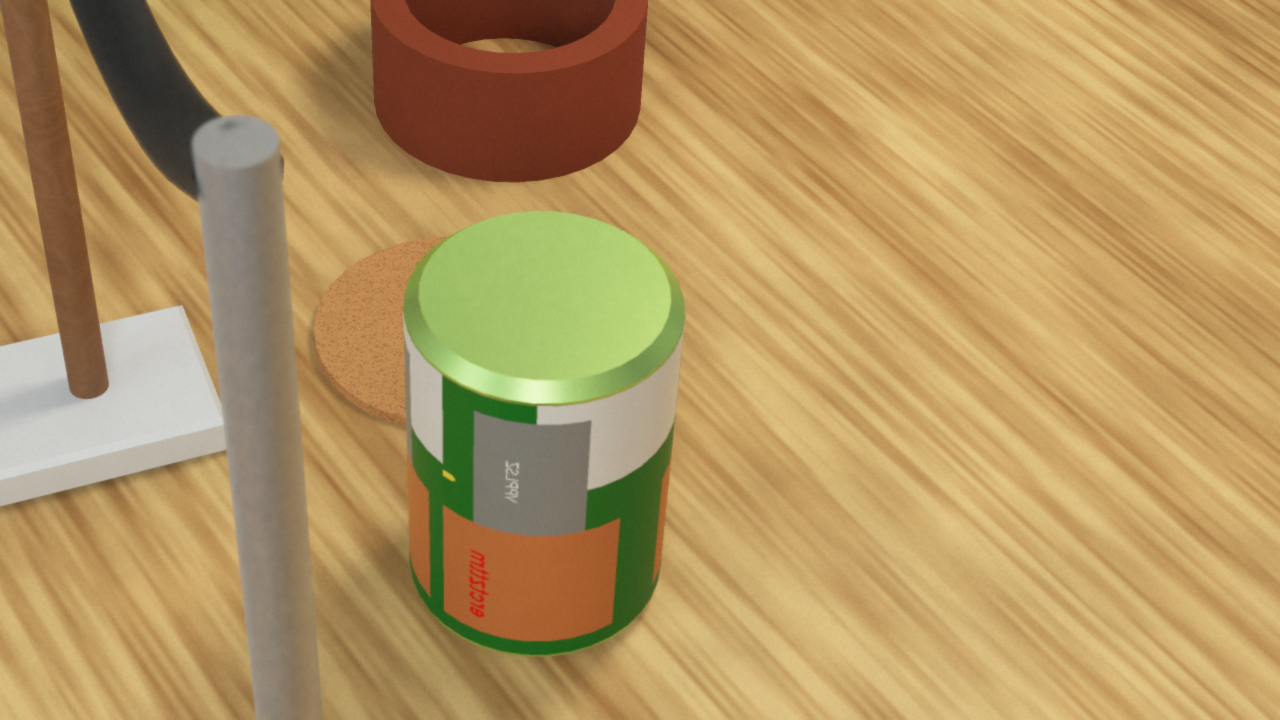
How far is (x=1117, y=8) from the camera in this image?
0.86 metres

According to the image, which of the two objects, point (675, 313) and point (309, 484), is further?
point (309, 484)

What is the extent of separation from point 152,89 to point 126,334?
13.02 inches

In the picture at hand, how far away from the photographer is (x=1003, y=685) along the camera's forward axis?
61.2cm

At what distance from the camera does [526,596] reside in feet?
1.92

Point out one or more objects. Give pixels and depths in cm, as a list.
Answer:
- can (539, 429): 54.0 cm

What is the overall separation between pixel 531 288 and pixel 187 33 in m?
0.31

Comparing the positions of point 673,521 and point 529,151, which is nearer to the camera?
point 673,521

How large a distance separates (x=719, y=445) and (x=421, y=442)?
13.5cm

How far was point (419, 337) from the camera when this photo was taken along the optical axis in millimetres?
546

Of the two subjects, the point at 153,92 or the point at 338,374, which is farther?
the point at 338,374

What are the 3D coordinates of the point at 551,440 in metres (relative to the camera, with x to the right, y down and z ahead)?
(-0.023, 0.021, 0.543)

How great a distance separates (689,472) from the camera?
2.182ft

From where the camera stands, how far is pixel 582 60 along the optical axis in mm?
737

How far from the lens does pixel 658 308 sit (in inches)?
21.87

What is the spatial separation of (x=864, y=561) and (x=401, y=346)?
16.7cm

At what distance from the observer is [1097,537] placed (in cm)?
65.5

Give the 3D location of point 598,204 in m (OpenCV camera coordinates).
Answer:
(-0.015, -0.055, 0.756)
